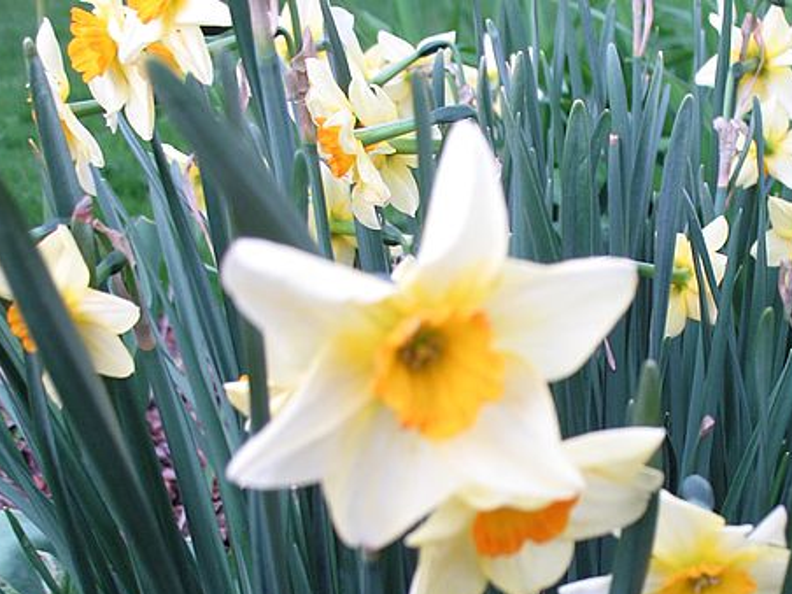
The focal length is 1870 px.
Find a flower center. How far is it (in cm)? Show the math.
Position in the image: (440, 374)
Endpoints: (386, 405), (493, 342)
Apparent span = sqrt((493 - 386)^2 + (405 - 342)^2) = 124 px
Physical span: about 2.6 cm
Distance = focal length * physical span / apparent span = 1870 * 2.6 / 124 = 39.2 cm
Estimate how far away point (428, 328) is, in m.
0.388
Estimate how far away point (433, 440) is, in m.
0.381
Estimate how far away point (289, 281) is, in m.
0.365
